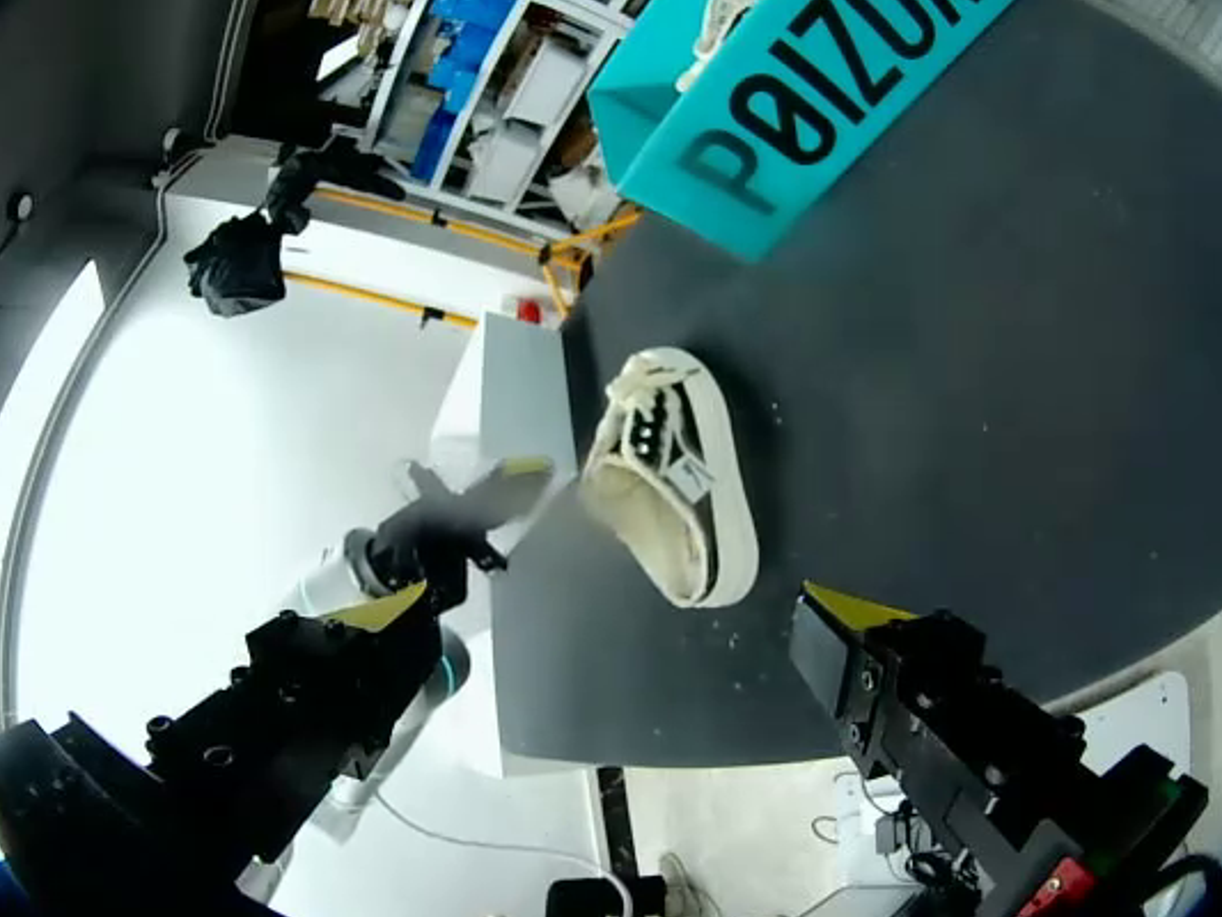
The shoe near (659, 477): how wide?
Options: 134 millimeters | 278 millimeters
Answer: 134 millimeters
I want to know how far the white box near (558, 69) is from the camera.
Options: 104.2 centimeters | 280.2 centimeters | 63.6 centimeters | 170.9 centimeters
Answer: 170.9 centimeters
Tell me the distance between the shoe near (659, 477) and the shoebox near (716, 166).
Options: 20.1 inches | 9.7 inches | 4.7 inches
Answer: 9.7 inches
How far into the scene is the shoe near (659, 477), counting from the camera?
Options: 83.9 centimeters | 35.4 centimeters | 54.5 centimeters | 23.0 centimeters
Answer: 35.4 centimeters
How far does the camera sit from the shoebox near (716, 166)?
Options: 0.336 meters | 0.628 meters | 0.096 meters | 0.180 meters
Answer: 0.336 meters
